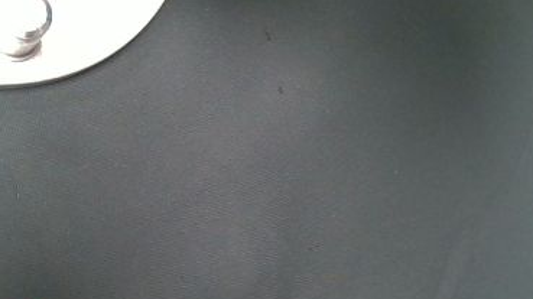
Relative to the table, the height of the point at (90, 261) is 0 mm.
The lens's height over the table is 181 mm.
